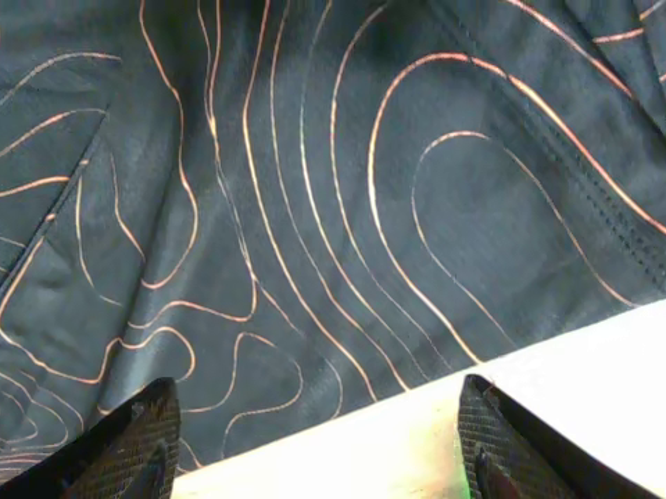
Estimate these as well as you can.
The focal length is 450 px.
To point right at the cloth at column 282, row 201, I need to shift one centimetre left and three centimetres up.
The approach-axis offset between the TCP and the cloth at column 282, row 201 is five centimetres.
